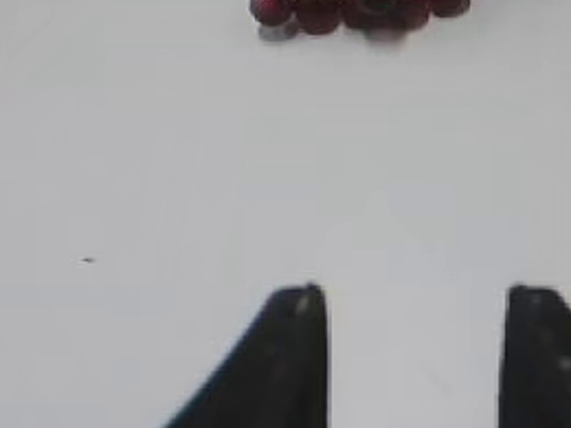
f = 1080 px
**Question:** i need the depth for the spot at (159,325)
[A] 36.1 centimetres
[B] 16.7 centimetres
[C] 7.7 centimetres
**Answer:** [A] 36.1 centimetres

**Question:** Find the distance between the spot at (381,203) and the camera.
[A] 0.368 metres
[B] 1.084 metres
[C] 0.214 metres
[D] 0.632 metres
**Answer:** [A] 0.368 metres

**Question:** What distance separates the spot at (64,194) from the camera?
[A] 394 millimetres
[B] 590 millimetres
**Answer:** [A] 394 millimetres

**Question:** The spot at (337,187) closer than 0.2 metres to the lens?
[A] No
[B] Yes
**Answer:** [A] No

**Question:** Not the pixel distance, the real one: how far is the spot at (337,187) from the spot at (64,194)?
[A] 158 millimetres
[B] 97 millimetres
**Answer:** [B] 97 millimetres

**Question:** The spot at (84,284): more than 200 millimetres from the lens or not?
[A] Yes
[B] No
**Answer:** [A] Yes

